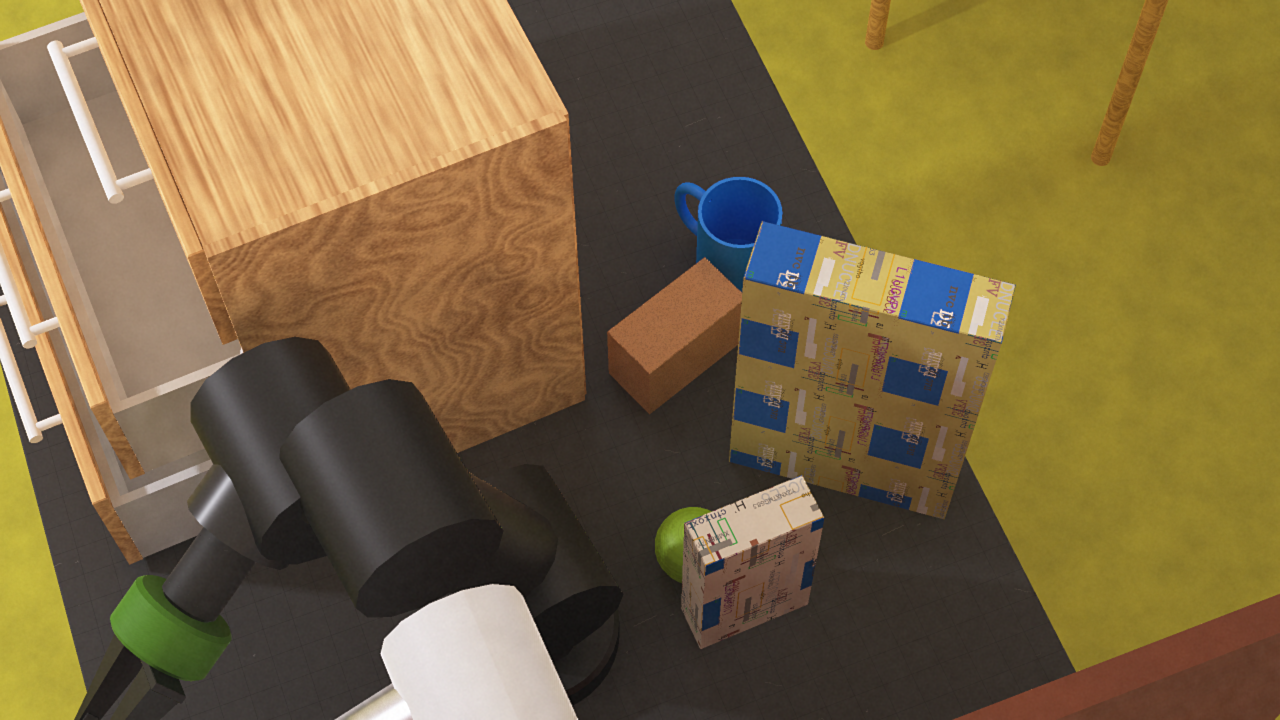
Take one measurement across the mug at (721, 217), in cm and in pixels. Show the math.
True size ≈ 8.7 cm
Edges: (696, 262), (746, 177)
Apparent size = √((746 − 696)² + (262 − 177)²) = 99 px
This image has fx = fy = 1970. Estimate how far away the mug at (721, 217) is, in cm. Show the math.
Distance from the camera = focal length × true size ÷ apparent size = 1970 × 8.7 ÷ 99 = 173.1 cm
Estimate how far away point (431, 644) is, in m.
1.127
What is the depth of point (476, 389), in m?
1.621
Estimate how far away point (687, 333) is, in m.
1.669
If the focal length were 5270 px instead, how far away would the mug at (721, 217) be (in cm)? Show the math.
Distance from the camera = focal length × true size ÷ apparent size = 5270 × 8.7 ÷ 99 = 463.1 cm
